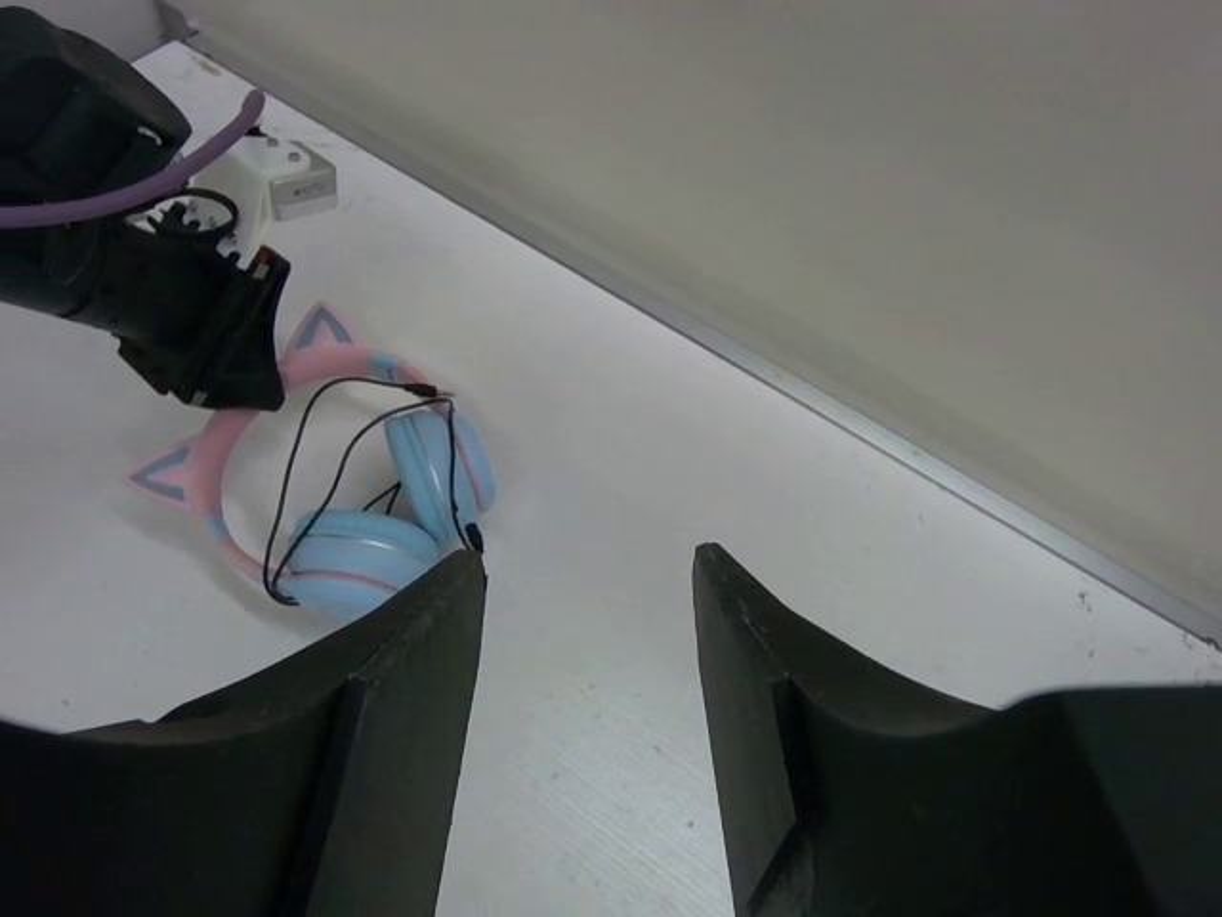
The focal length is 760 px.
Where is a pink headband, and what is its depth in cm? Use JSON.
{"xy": [184, 476], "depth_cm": 46.8}
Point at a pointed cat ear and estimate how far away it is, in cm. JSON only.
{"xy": [319, 329], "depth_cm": 50.5}
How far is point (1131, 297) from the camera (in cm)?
44.3
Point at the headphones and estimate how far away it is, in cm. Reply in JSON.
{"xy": [350, 558], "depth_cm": 43.5}
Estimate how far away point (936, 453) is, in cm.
61.1
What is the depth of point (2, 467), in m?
0.515
